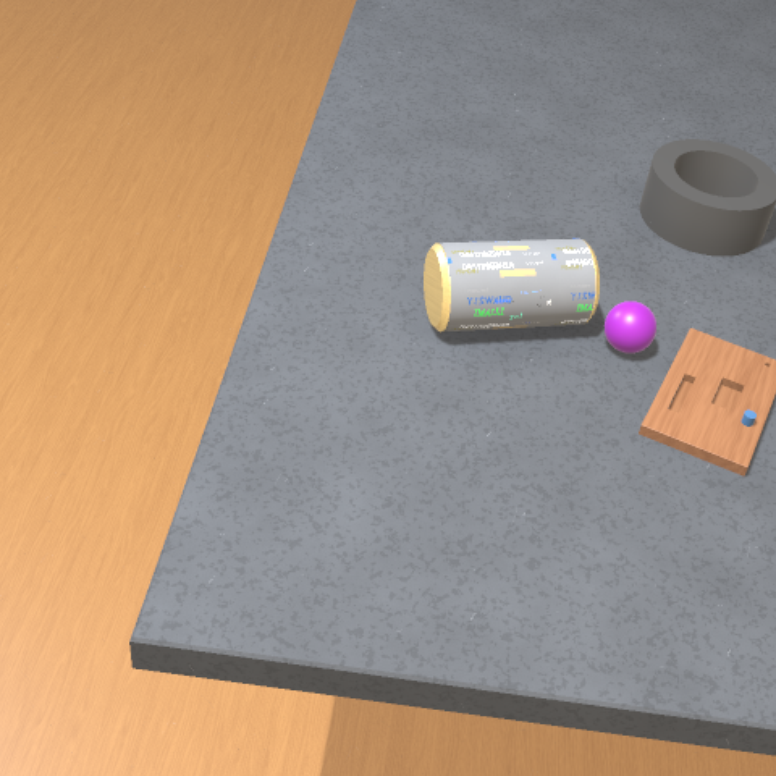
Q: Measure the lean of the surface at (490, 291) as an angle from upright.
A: 30 deg
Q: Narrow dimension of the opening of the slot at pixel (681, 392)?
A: 0.9 cm
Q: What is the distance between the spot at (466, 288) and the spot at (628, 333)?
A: 12.8 cm
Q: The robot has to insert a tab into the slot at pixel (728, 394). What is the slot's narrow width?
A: 1.7 cm
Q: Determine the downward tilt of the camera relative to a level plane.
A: 42 deg
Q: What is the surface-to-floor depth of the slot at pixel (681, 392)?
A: 0.6 cm
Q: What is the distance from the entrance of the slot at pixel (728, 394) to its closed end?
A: 0.7 cm
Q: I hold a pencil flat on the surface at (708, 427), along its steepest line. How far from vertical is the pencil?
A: 90 deg
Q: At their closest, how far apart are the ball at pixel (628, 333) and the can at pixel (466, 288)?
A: 1.0 cm
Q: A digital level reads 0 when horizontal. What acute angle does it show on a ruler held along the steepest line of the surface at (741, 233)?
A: 90 deg
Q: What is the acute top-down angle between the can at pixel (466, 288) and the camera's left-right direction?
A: 11 deg
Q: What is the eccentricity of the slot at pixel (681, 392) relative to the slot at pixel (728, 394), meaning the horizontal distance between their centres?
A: 3.6 cm
